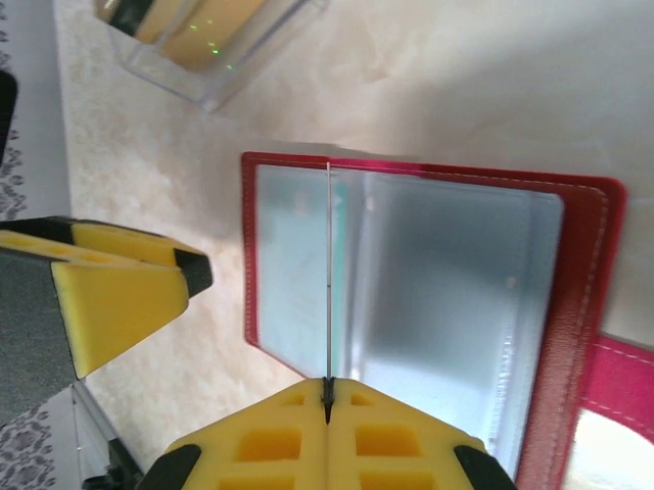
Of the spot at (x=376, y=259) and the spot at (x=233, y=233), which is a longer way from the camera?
the spot at (x=233, y=233)

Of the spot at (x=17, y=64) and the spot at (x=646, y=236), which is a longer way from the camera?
the spot at (x=17, y=64)

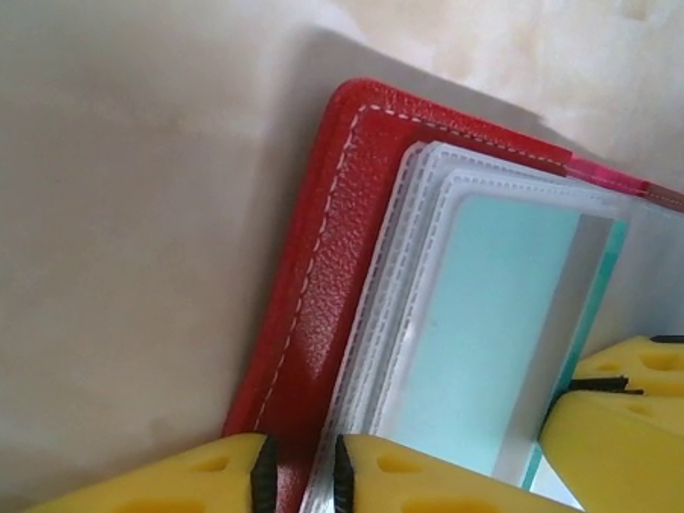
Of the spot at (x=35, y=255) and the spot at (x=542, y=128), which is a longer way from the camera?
the spot at (x=542, y=128)

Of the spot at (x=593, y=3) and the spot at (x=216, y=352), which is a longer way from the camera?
the spot at (x=593, y=3)

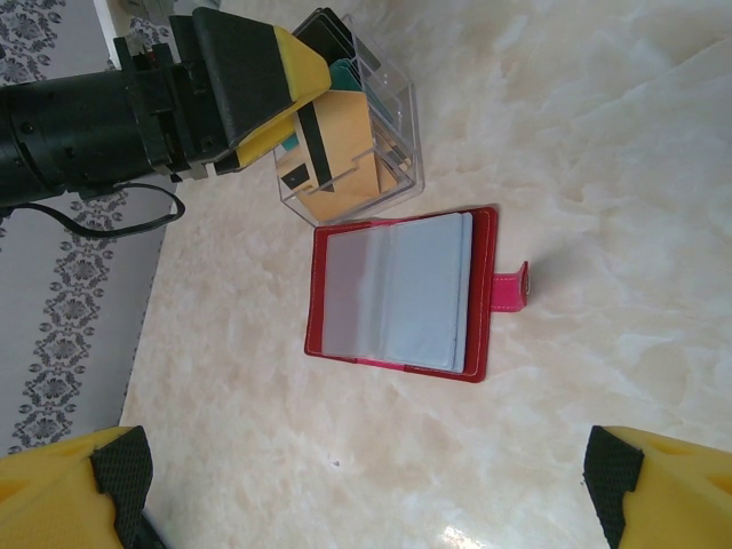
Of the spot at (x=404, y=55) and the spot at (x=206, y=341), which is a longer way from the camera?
the spot at (x=206, y=341)

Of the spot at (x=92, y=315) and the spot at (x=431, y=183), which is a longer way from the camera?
the spot at (x=92, y=315)

